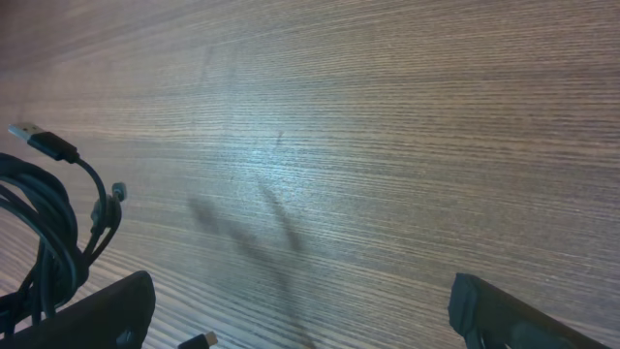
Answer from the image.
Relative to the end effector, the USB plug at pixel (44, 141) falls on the left.
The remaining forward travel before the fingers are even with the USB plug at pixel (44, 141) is 93 millimeters.
